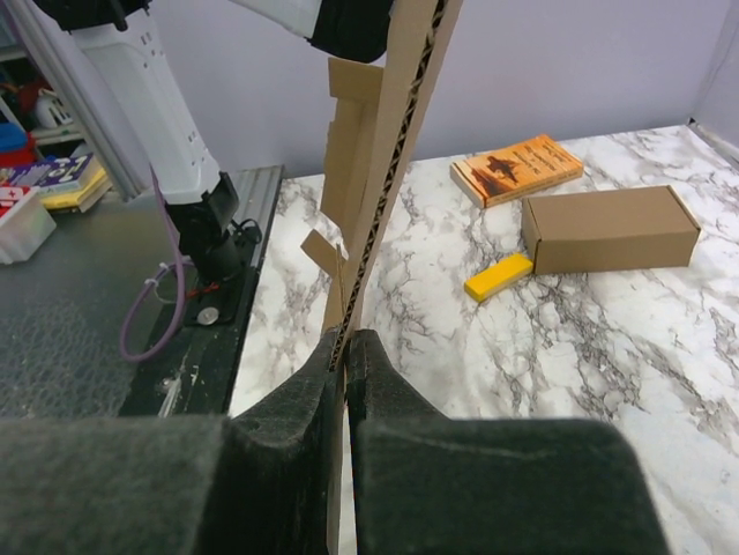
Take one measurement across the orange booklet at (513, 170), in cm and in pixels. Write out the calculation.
Actual size ≈ 18.0 cm
Endpoints: (461, 187), (569, 154)
Size in pixels = √((569 - 461)² + (187 - 154)²) = 113 px
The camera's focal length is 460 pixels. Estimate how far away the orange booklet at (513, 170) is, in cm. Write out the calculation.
Depth = focal length × actual size / size in pixels = 460 × 18.0 / 113 = 73.3 cm
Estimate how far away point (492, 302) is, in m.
0.547
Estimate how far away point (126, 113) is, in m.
0.463
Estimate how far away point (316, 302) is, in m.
0.593
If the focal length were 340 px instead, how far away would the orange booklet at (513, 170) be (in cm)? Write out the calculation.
Depth = focal length × actual size / size in pixels = 340 × 18.0 / 113 = 54.2 cm
